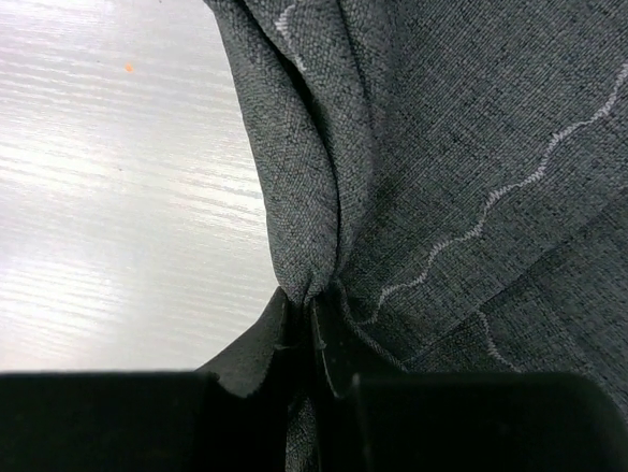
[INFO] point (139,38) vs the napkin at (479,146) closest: The napkin at (479,146).
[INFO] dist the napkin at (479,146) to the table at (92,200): 14.8 centimetres.
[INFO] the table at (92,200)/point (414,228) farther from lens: The table at (92,200).
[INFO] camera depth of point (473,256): 13.1 centimetres.
